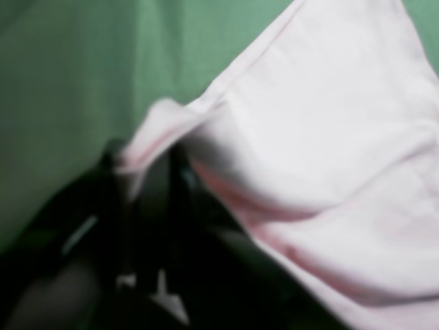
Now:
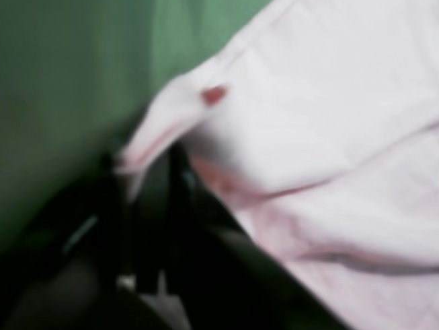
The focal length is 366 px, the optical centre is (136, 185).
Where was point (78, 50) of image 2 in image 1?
[64, 99]
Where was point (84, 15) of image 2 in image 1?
[69, 66]
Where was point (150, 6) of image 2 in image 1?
[131, 55]
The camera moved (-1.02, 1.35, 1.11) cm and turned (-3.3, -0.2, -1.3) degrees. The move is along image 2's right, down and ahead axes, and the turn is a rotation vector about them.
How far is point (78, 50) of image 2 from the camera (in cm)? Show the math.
In image 1: (64, 99)
Lens distortion: small
With the camera's turn undone = (64, 99) rotated by (3.3, 0.2, 1.3) degrees = (66, 75)
Disparity in y = 75 - 50 = 25 px
Pixels from centre = 75 - 185 = -110 px
Depth = (focal length * move down - pixels from centre * move ahead) / disparity = (366 * 1.35 - (-110) * 1.11) / 25 = (494.1 - (-122.1)) / 25 = 616.2 / 25 = 24.6 cm
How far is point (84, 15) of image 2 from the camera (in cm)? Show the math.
In image 1: (69, 66)
Lens distortion: small
With the camera's turn undone = (69, 66) rotated by (3.3, 0.2, 1.3) degrees = (72, 41)
Disparity in y = 41 - 15 = 26 px
Pixels from centre = 41 - 185 = -144 px
Depth = (focal length * move down - pixels from centre * move ahead) / disparity = (366 * 1.35 - (-144) * 1.11) / 26 = (494.1 - (-159.84)) / 26 = 653.94 / 26 = 25.2 cm
